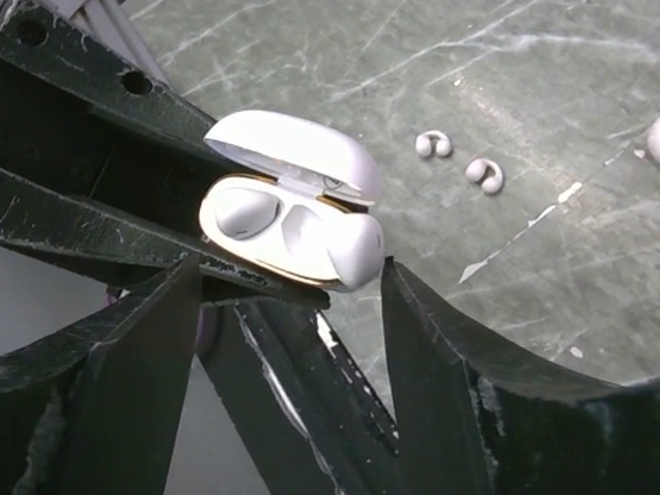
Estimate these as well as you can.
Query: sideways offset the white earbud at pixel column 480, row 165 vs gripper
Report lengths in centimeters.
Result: Right by 13 cm.
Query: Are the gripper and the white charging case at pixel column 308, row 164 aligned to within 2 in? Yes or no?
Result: Yes.
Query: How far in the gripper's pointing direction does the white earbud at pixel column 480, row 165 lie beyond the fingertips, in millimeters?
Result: 205 mm.
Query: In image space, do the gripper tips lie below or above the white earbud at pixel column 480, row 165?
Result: Below.
